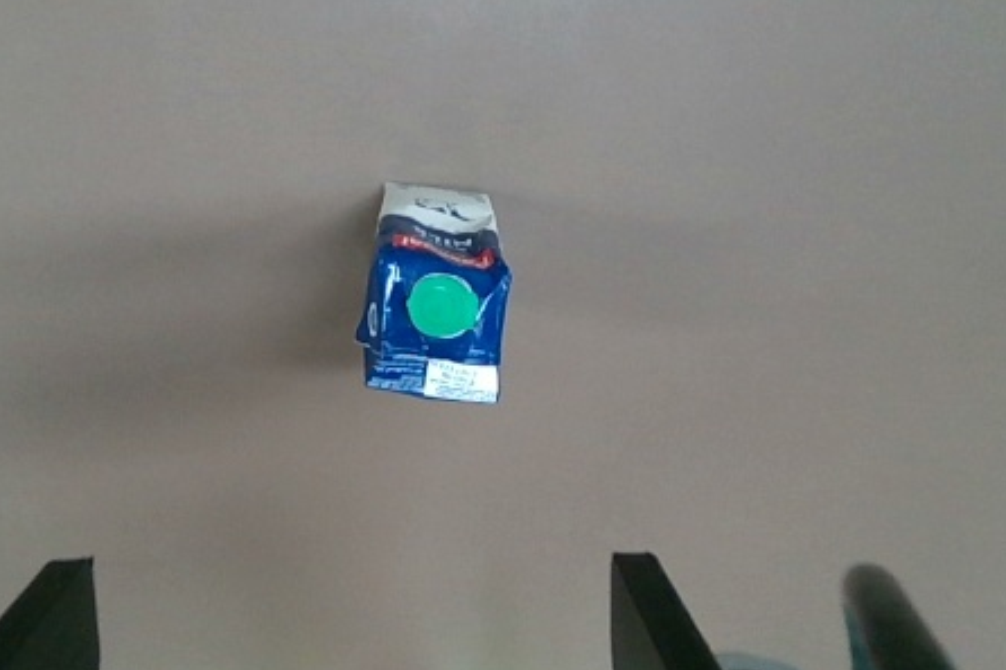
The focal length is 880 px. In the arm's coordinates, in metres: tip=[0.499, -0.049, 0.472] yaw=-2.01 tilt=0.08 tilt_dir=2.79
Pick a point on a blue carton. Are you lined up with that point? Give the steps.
Blue carton: pixel (434, 316)
Where the gripper would land: (380, 259)
Offset right in the picture ~ 0.026 m
Offset up in the picture ~ -0.025 m
Picture right, in the arm's axes = (cos(yaw), sin(yaw)) = (cos(-2.01), sin(-2.01)) = (-0.425, -0.905)
Picture up, in the arm's axes = (-sin(yaw), cos(yaw)) = (0.905, -0.425)
Move = offset right * picture right + offset up * picture up = 0.026 * (-0.425, -0.905) + (-0.025) * (0.905, -0.425) = (-0.034, -0.013) m
Target = tip + move = (0.499, -0.049) + (-0.034, -0.013) = (0.465, -0.062) m
Length of the move = sqrt((-0.034)**2 + (-0.013)**2) = 0.036 m
Lined up (within 0.02 m)? 0.036 >= 0.02, so no
